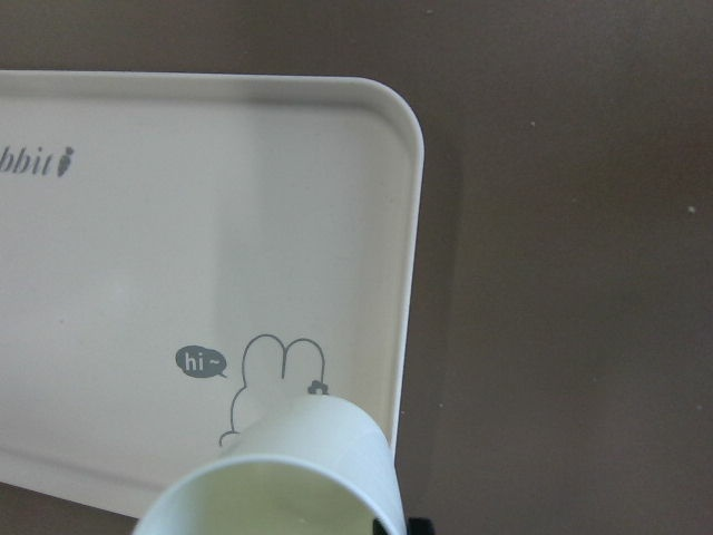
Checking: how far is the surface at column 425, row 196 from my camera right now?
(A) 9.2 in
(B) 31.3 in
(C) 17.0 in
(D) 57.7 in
(A) 9.2 in
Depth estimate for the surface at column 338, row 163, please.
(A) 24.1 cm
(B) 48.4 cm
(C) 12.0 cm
(A) 24.1 cm
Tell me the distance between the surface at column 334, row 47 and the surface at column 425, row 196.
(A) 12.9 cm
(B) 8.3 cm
(B) 8.3 cm
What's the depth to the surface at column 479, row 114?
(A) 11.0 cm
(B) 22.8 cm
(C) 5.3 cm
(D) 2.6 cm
(B) 22.8 cm
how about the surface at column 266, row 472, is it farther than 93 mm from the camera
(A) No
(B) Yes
(B) Yes
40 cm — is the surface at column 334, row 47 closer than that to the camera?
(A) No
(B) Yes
(B) Yes
